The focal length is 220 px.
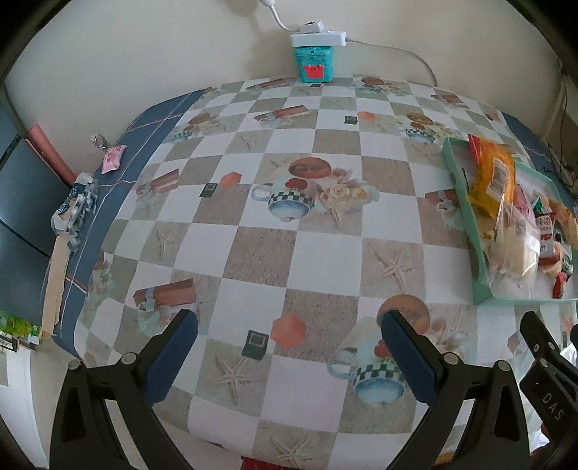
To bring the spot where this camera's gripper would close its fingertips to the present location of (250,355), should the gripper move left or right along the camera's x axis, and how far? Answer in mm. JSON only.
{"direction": "left", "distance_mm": 33}

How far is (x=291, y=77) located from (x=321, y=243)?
465 mm

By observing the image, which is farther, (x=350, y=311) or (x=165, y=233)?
(x=165, y=233)

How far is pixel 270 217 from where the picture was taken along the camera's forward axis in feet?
0.798

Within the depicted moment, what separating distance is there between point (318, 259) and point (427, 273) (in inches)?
4.44

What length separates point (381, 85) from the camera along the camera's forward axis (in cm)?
36.4

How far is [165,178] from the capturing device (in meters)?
0.312

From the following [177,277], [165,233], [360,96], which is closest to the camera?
[177,277]

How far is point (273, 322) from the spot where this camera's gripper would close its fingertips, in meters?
0.069

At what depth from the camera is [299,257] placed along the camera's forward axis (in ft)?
0.708

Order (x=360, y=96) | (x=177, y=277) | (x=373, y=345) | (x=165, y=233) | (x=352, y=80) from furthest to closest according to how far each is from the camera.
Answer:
(x=352, y=80)
(x=360, y=96)
(x=165, y=233)
(x=177, y=277)
(x=373, y=345)

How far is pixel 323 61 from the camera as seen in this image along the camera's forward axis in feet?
1.113

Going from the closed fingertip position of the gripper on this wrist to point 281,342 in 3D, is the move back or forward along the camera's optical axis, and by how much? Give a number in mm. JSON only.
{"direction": "forward", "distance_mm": 51}

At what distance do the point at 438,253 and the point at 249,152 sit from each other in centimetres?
28.2

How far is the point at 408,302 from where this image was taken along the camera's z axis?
0.179 m

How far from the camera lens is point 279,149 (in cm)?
29.5

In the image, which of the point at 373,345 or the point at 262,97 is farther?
the point at 262,97

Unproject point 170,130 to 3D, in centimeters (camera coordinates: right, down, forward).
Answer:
(-26.6, -26.7, 39.9)

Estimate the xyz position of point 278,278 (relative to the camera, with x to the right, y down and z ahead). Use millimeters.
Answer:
(-9, 29, 210)

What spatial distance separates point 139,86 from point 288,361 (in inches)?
33.64

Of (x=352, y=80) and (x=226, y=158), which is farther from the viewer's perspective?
(x=352, y=80)

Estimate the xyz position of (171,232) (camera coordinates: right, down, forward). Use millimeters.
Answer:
(-149, -20, 258)

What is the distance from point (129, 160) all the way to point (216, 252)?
1.247 feet

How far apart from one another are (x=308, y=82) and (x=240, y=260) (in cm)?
43.8

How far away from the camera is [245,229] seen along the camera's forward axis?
0.790 ft

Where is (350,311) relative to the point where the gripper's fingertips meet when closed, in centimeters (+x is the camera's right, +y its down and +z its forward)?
(5.6, 2.1, 5.5)

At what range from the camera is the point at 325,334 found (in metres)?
0.180
